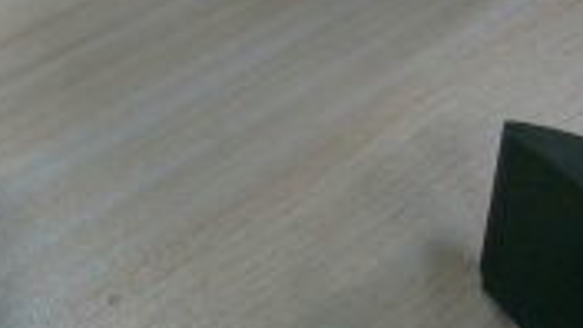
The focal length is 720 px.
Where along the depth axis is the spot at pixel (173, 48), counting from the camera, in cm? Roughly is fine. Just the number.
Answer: 12
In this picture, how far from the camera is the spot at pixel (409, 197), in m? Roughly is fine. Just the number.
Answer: 0.12
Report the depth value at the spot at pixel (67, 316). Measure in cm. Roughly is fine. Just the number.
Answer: 10
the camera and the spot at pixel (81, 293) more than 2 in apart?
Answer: Yes
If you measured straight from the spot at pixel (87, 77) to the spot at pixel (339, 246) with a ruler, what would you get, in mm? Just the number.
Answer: 49
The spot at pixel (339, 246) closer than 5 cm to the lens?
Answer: No
